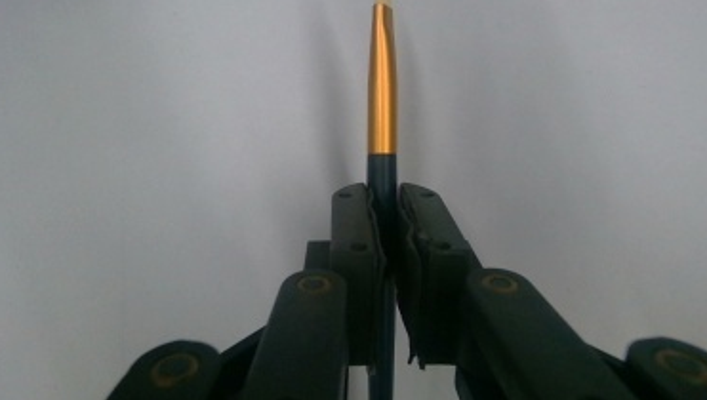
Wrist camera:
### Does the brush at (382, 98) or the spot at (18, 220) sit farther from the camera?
The spot at (18, 220)

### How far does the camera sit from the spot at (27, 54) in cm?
Approx. 12.6cm

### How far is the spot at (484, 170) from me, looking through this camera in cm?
Approx. 13.0cm

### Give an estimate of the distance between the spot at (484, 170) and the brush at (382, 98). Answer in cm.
Approx. 5.3cm

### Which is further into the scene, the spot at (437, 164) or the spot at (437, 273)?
The spot at (437, 164)

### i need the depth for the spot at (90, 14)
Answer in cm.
Approx. 12.6cm

